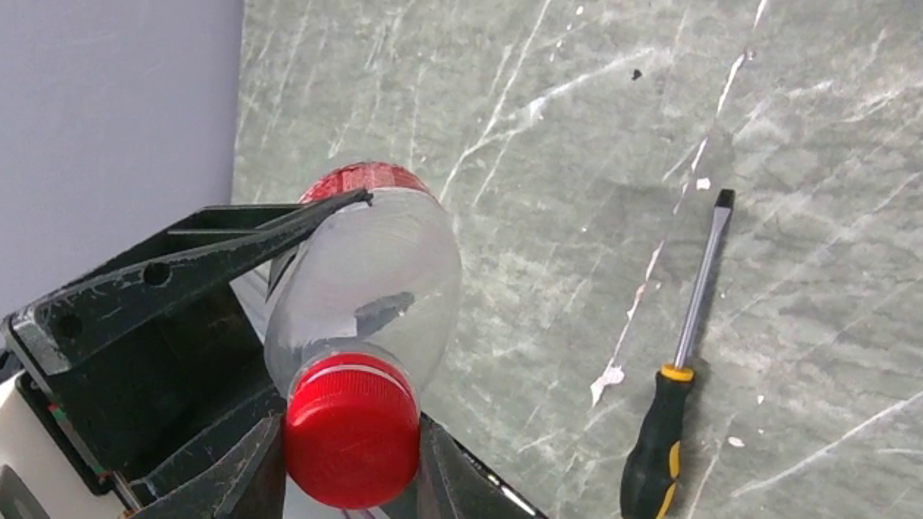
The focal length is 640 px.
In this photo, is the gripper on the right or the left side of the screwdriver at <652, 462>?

Left.

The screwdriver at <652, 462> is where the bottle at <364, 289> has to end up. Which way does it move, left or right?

Right.

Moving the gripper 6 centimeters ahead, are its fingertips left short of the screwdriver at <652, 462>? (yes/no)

Yes.

